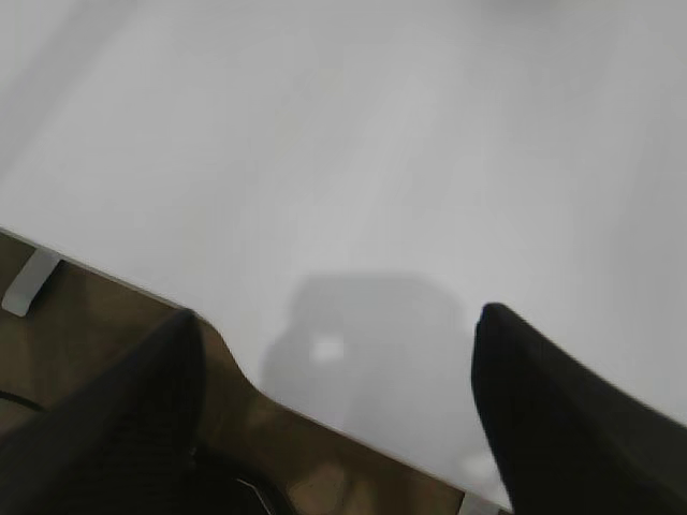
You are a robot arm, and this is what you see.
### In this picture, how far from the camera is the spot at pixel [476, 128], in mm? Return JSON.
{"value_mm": 319}

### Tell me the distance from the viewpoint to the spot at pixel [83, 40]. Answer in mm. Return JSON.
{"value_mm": 352}

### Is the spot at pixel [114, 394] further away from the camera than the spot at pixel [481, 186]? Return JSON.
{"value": false}

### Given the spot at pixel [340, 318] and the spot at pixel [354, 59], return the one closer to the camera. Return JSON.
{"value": "spot at pixel [340, 318]"}

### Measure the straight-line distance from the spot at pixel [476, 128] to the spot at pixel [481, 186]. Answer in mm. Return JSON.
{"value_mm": 40}

